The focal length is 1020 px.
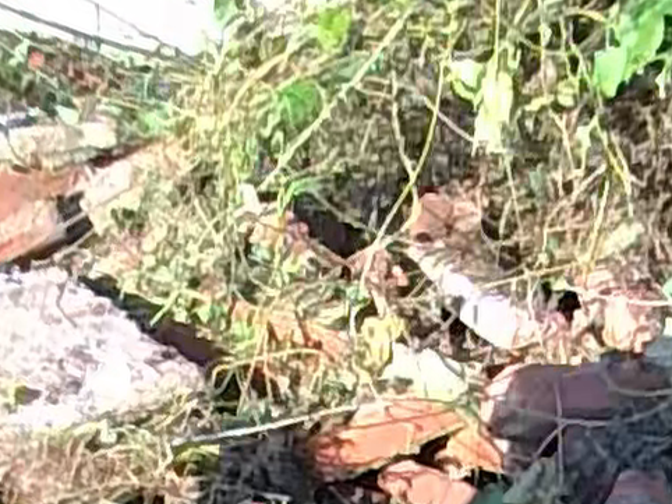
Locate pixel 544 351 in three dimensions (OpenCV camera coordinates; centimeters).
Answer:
(26.5, 12.6, 130.5)

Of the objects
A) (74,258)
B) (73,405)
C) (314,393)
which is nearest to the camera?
(73,405)

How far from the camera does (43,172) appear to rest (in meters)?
1.588

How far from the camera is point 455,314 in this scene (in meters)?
1.351

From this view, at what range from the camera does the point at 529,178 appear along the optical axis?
4.994 ft

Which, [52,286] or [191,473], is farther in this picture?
[52,286]

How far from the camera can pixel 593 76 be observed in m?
0.894

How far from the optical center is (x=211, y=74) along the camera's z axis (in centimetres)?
139.7

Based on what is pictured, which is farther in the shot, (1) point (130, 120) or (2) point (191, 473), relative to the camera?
(1) point (130, 120)

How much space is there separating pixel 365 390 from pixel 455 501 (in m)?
0.167

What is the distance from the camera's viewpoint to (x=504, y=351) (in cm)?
132.9

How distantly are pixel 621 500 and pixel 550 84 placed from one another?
0.419 m

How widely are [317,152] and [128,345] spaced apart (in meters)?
0.479

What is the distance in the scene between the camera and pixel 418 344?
1.252m

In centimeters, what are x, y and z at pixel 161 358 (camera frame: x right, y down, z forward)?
(-21.0, 12.7, 121.1)

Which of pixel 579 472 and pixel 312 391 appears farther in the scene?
pixel 312 391

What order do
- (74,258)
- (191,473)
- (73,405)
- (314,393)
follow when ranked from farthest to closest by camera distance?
(74,258) → (314,393) → (73,405) → (191,473)

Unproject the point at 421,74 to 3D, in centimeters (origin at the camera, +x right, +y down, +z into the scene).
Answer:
(10.0, -20.6, 120.8)

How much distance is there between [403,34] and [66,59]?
1.416 meters

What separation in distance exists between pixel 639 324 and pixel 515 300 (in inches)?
6.03

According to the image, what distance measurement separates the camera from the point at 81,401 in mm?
1138

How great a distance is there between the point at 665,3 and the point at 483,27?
0.229 metres

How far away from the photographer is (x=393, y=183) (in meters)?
1.558
